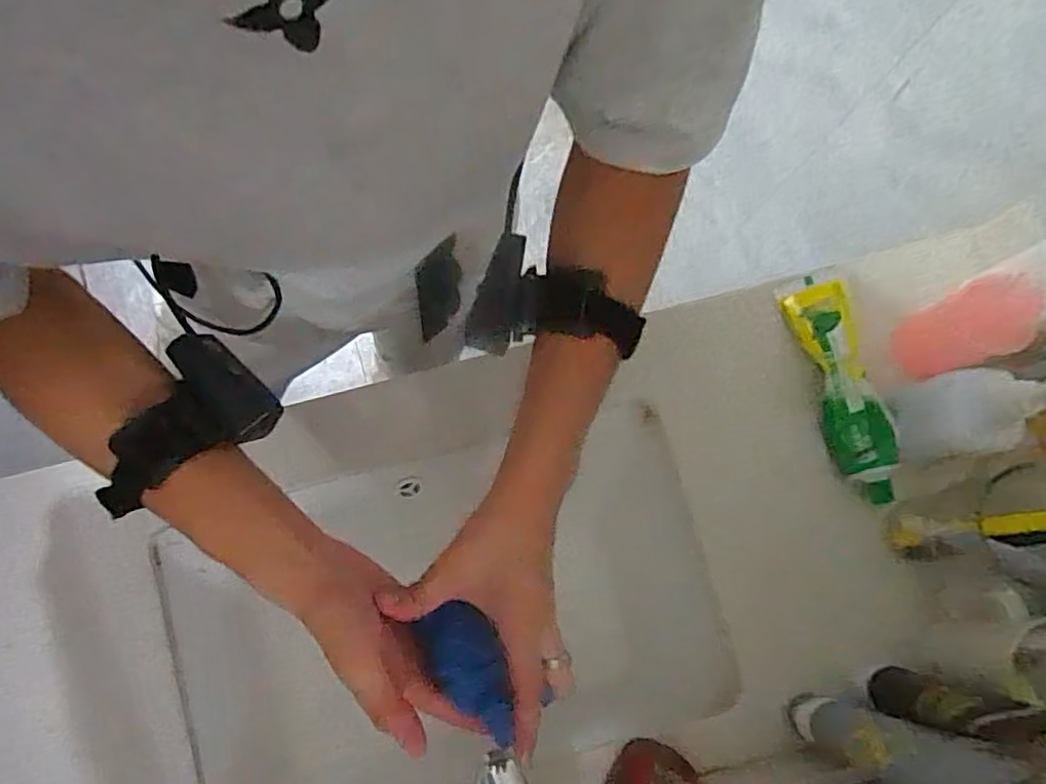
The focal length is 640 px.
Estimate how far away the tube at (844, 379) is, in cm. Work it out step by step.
Edges: (808, 283), (882, 506)
Actual span ≈ 19.9 cm
Apparent span = √((882 - 808)² + (506 - 283)²) = 235 px
Depth = focal length · actual span / apparent span = 640 · 19.9 / 235 = 54.2 cm
